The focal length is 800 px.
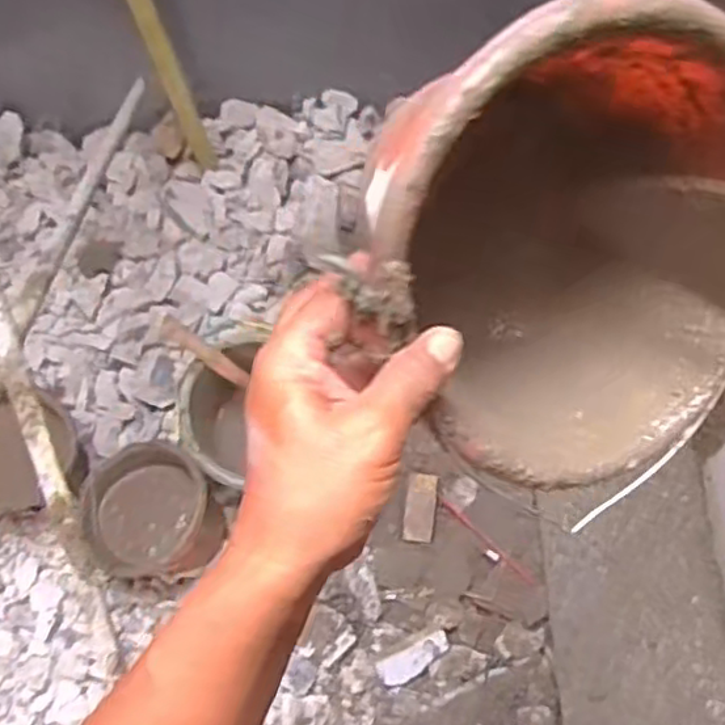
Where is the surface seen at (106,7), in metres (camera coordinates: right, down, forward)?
(-0.529, -0.734, 1.959)

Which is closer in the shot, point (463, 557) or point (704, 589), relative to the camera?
point (704, 589)

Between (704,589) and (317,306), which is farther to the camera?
(704,589)

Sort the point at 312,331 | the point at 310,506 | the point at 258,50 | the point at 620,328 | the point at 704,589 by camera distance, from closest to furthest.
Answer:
the point at 310,506, the point at 312,331, the point at 620,328, the point at 704,589, the point at 258,50

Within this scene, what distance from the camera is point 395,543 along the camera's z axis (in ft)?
5.06

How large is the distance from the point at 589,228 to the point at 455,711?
113.4 cm

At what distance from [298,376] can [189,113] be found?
163.9 cm

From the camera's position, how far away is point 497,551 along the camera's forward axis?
1.53 m

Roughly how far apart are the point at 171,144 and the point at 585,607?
1.33m

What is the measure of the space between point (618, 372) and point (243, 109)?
1.59 meters

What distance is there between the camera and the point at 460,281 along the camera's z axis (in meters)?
0.57

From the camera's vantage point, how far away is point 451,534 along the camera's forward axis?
154.5 centimetres

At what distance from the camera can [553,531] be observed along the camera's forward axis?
144.2 centimetres

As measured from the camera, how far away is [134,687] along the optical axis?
33.8 cm

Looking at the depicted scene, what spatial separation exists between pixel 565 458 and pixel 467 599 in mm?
1137

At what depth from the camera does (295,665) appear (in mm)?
1482

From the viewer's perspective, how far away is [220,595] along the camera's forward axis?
0.33 meters

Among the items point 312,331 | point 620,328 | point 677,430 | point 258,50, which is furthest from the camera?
point 258,50

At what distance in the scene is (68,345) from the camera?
1792mm

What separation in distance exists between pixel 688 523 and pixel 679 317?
1074 millimetres

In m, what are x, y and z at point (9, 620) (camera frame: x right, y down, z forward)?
(-0.669, 0.504, 1.564)

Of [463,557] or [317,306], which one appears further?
[463,557]

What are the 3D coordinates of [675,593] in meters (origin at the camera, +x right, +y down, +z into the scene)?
(0.583, 0.427, 1.388)
